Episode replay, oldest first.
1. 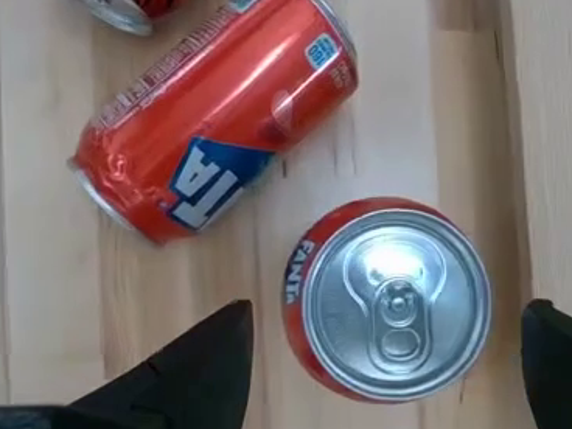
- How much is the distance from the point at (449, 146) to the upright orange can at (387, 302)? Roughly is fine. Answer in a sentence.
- The point at (449, 146) and the upright orange can at (387, 302) sit about 6 in from each other.
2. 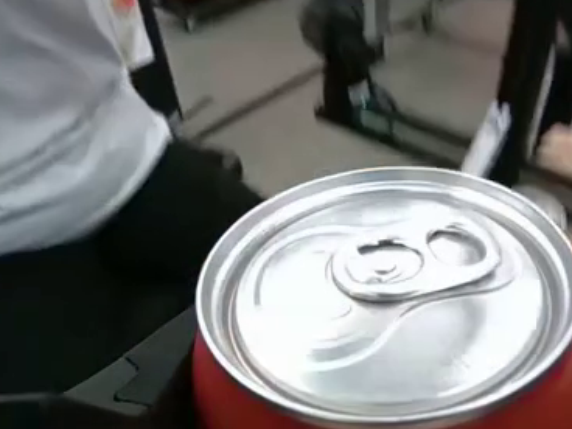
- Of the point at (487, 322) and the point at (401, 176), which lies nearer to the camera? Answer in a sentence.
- Looking at the point at (487, 322) and the point at (401, 176), the camera sits closer to the point at (487, 322).
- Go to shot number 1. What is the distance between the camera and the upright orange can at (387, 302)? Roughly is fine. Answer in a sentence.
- The upright orange can at (387, 302) sits 5 in from the camera.
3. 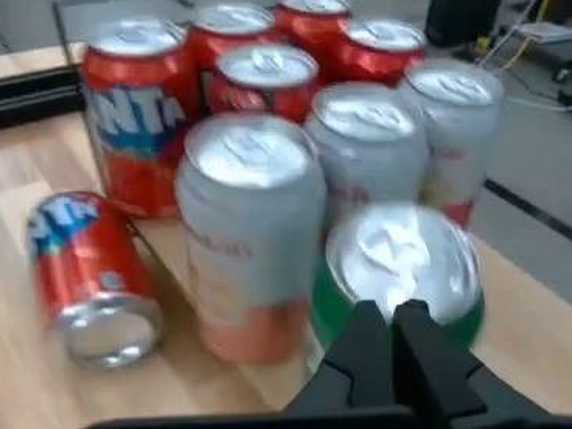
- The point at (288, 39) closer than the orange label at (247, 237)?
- No
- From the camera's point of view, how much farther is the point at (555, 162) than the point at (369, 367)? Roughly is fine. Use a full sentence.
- The depth of the point at (555, 162) minus the depth of the point at (369, 367) comes out to 79 in.
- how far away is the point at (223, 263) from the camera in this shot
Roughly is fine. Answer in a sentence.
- Looking through the camera, the point at (223, 263) is about 9 in away.
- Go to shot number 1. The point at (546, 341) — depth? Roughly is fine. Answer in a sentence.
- From the lens, the point at (546, 341) is about 3 in away.
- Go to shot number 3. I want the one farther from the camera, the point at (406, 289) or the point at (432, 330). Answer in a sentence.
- Given the point at (406, 289) and the point at (432, 330), the farther one from the lens is the point at (406, 289).
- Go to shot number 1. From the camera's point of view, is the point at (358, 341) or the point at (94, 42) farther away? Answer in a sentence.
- Comparing how far the point at (94, 42) and the point at (358, 341) are from the camera, the farther is the point at (94, 42).
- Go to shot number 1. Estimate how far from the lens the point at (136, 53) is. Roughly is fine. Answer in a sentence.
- The point at (136, 53) appears at a camera distance of 10 in.
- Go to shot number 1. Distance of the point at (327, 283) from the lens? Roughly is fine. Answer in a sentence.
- Looking through the camera, the point at (327, 283) is about 5 in away.
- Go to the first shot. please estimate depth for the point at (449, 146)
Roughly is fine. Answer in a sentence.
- By my estimate, the point at (449, 146) is 10 in from the camera.
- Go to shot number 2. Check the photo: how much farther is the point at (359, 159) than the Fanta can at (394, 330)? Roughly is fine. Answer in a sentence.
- Seen from the camera, the point at (359, 159) lies further off than the Fanta can at (394, 330) by about 81 in.
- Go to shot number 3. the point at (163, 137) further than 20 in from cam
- No
